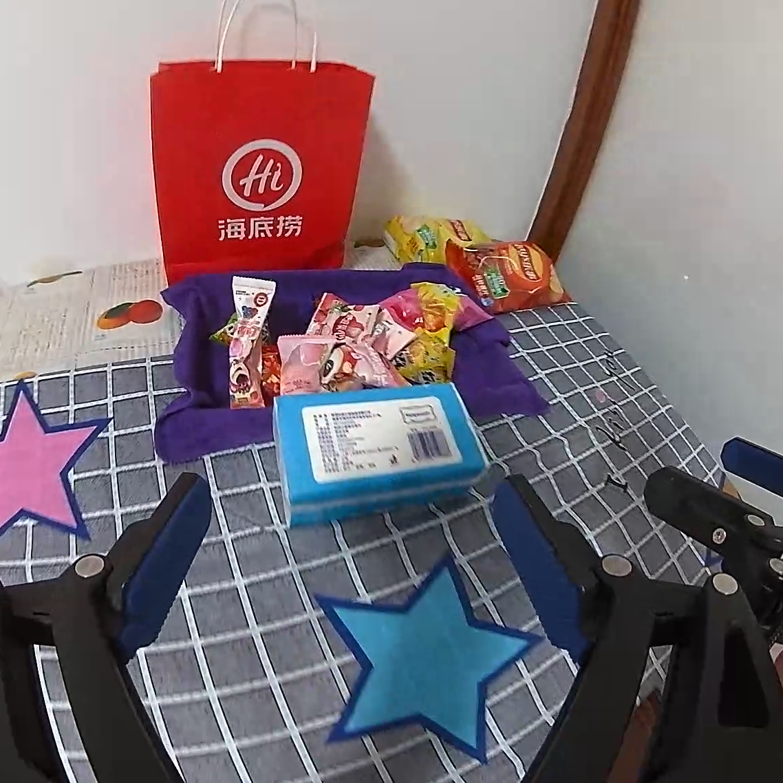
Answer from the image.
The blue box has a depth from the camera of 306 millimeters.
The blue box has a width of 95 millimeters.
The red paper bag has a depth from the camera of 376 millimeters.
